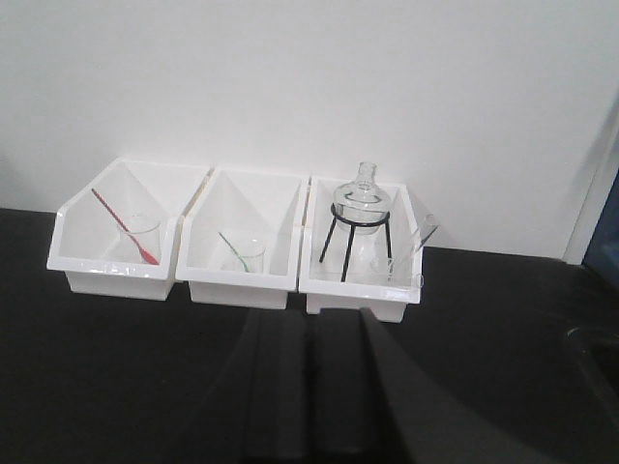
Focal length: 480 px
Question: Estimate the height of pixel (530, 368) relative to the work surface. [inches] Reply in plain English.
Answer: It's 0.0 in up.

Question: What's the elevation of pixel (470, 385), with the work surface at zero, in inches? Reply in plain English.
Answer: It's 0.0 in up.

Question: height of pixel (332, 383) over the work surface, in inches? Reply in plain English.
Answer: It's 13.7 in up.

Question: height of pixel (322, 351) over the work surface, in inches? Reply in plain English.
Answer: Its height is 13.6 in.

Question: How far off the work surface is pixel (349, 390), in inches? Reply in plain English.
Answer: Its height is 13.7 in.

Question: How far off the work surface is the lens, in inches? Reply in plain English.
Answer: It's 16.4 in up.

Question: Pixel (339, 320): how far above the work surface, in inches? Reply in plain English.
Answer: Its height is 13.6 in.

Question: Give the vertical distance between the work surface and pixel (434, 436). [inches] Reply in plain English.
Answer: It's 14.1 in up.

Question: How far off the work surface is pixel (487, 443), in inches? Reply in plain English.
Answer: It's 14.1 in up.

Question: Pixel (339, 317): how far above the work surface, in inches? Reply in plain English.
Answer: Its height is 13.6 in.

